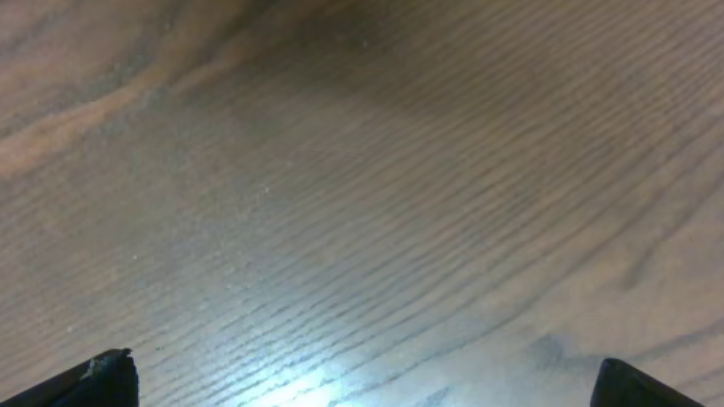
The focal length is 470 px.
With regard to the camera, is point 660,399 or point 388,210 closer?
point 660,399

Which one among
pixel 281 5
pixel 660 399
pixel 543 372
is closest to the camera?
pixel 660 399

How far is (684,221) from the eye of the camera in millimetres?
229

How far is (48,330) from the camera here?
0.213 m

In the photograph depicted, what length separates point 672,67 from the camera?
22.3 cm

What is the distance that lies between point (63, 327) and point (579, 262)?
245 millimetres

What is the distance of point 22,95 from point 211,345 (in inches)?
5.44

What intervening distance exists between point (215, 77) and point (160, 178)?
51mm

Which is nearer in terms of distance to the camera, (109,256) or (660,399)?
(660,399)

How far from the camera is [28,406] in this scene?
72mm

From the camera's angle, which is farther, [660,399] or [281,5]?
[281,5]

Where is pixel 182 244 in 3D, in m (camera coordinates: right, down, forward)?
(-0.082, 0.019, 0.214)

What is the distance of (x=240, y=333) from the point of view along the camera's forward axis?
0.219 m

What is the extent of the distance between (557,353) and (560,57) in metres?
0.142

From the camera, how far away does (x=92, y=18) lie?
204mm

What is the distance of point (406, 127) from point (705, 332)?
0.184m

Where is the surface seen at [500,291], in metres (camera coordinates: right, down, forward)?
(0.067, 0.042, 0.226)

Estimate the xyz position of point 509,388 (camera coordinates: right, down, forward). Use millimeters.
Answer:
(73, 92, 230)

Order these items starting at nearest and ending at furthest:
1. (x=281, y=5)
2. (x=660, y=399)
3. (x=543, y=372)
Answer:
1. (x=660, y=399)
2. (x=281, y=5)
3. (x=543, y=372)

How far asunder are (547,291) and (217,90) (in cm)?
18.0

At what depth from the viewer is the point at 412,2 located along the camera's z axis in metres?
0.213

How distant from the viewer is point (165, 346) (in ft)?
0.711

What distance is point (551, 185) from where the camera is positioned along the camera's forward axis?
223 mm
